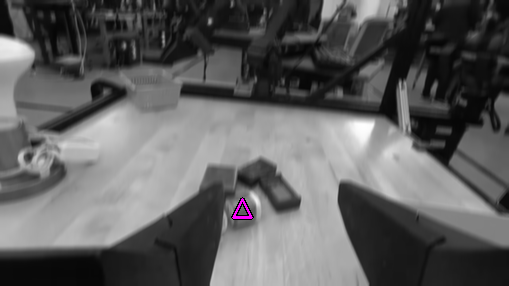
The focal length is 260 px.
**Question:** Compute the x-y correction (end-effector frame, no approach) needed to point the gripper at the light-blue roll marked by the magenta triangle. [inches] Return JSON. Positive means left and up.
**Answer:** {"left_in": 1.1, "up_in": -4.6}

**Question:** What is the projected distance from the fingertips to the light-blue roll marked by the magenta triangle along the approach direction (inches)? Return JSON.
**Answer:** {"answer_in": 6.3}

